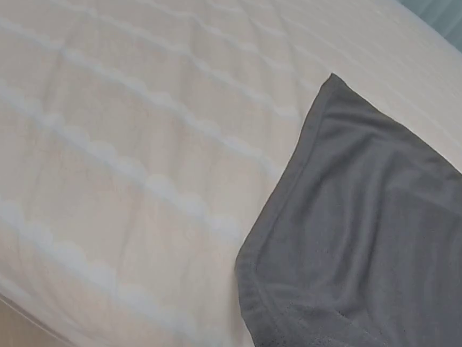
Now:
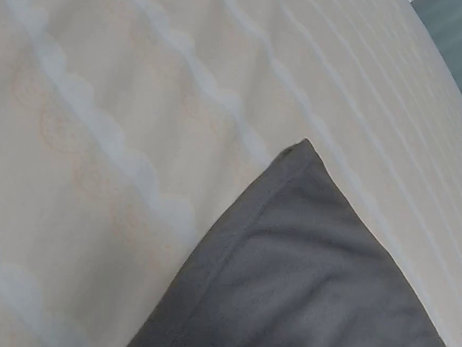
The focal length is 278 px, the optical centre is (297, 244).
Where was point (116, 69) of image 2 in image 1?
[231, 64]
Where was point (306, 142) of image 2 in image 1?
[333, 74]
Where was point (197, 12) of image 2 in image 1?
[246, 32]
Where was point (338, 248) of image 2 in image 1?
[371, 123]
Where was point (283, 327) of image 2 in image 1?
[357, 156]
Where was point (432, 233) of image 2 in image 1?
[437, 121]
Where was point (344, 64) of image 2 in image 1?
[331, 36]
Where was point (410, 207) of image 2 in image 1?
[411, 106]
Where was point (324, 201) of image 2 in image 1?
[353, 101]
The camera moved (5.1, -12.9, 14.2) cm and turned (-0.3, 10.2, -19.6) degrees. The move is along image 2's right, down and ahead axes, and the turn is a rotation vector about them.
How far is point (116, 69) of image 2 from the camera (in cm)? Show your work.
Same point in image 1: (231, 64)
Lens distortion: too large to triangulate
Depth ≈ 12.1 cm
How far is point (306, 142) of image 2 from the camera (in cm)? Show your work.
Same point in image 1: (333, 74)
Lens distortion: too large to triangulate
Depth ≈ 20.1 cm
